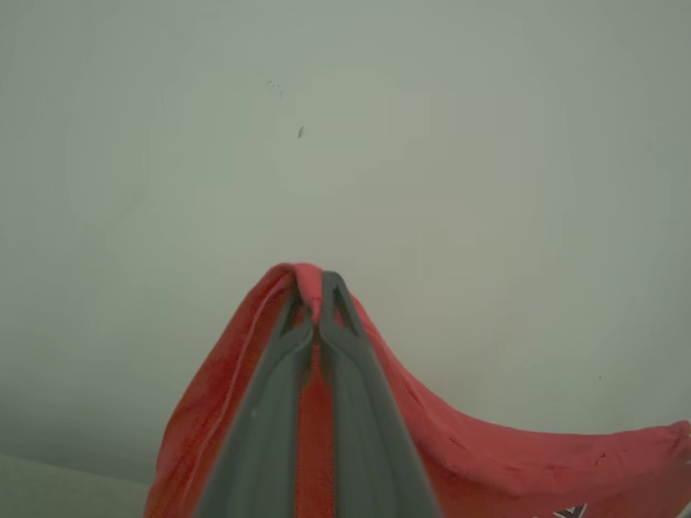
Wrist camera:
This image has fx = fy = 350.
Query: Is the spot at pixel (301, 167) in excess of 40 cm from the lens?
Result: no
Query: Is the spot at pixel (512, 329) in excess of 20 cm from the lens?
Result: yes
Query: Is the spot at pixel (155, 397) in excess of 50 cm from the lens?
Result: no
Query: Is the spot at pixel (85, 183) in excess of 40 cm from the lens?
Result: no
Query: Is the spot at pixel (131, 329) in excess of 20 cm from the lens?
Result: yes
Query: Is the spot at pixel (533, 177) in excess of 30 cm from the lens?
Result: yes
